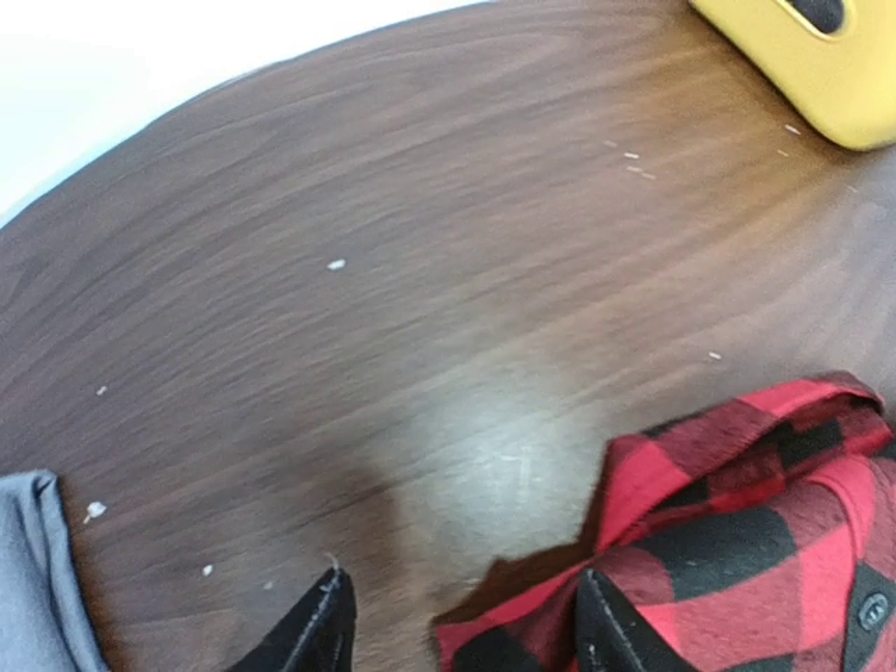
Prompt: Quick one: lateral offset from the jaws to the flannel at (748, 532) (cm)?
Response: The side-to-side move that centers the gripper on the flannel at (748, 532) is 7.4 centimeters right.

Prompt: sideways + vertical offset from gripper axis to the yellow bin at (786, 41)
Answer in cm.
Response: The in-plane displacement from the gripper axis to the yellow bin at (786, 41) amounts to 19.2 centimeters right and 17.5 centimeters up.

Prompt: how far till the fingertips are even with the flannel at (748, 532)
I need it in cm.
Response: The axial distance from the jaws to the flannel at (748, 532) is 1.0 centimeters.

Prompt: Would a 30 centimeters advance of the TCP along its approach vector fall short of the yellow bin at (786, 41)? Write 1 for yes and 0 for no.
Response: 0

